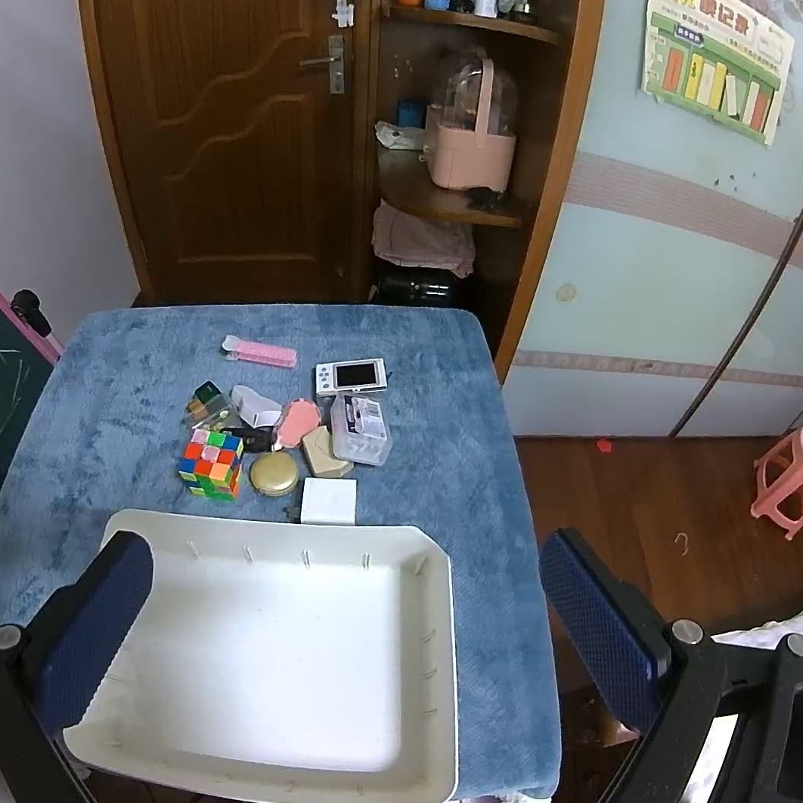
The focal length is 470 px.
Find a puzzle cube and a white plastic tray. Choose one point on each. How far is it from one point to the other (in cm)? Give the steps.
Puzzle cube: at (209, 470), depth ≈ 46.0 cm
White plastic tray: at (284, 665), depth ≈ 37.9 cm
Offset in the image plane ≈ 19.1 cm
Depth offset = 46.0 - 37.9 = 8.1 cm
Total distance = √(offset in the image plane² + depth offset²) = √(19.1² + 8.1²) = 20.7 cm
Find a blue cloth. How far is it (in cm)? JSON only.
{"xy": [103, 439], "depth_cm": 53.9}
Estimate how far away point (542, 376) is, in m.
1.152
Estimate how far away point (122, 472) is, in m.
0.511
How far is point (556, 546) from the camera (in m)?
0.101
